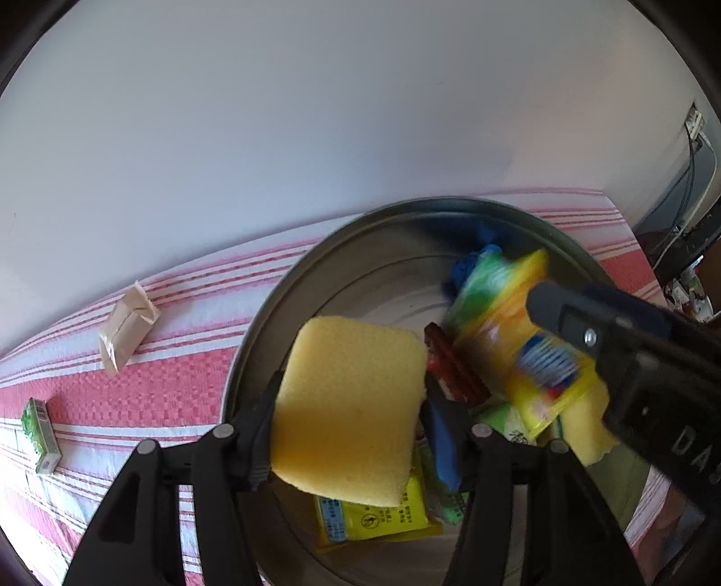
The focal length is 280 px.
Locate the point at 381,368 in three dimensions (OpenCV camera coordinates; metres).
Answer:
(0.009, 0.022, 0.090)

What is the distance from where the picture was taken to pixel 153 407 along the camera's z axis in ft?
0.496

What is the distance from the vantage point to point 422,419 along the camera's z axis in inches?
3.68

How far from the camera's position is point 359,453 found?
0.249 feet

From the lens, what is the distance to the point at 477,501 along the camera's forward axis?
0.046m

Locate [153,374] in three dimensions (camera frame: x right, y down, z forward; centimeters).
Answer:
(-15.2, 5.5, 16.2)

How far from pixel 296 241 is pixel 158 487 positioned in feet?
0.615

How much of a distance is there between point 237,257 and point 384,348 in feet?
0.517

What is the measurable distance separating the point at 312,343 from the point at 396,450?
0.150 ft

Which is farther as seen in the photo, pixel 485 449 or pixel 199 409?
pixel 199 409

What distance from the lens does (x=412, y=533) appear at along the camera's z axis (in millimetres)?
85

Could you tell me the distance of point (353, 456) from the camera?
0.075 metres

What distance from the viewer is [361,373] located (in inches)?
3.47

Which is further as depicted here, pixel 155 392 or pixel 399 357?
pixel 155 392

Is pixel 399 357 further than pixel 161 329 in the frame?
No

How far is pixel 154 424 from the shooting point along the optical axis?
5.74 inches

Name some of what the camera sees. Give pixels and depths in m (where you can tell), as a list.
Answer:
- dark red packet (454,368)
- metal basin (280,296)
- yellow sponge (347,412): 0.082 m
- small green box (40,434)
- green packet (478,288)
- beige carton (127,334)

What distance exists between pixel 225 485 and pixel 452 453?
61mm
